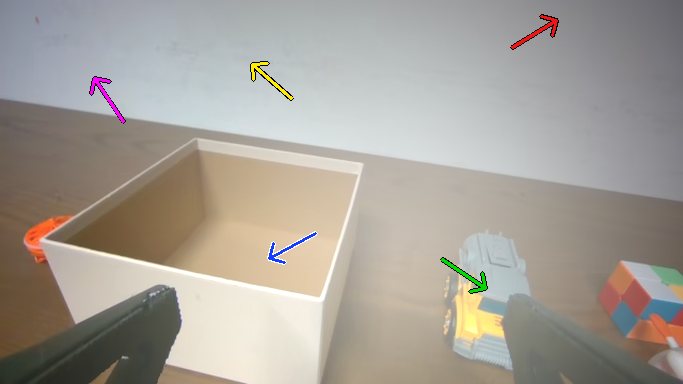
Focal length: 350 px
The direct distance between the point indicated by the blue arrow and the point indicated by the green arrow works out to 21.2 cm.
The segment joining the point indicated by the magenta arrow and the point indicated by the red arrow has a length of 78.9 cm.
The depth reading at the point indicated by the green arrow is 26.1 cm.
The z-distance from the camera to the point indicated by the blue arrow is 36.5 cm.
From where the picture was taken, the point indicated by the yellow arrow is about 58.1 cm away.
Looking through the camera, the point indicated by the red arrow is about 46.4 cm away.
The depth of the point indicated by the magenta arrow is 65.9 cm.
